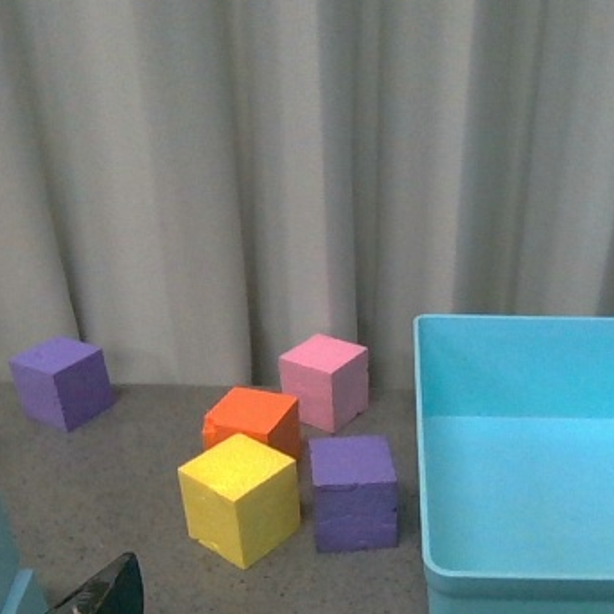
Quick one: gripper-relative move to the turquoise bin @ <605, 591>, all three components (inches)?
right 4.3 inches / down 7.2 inches / forward 7.2 inches

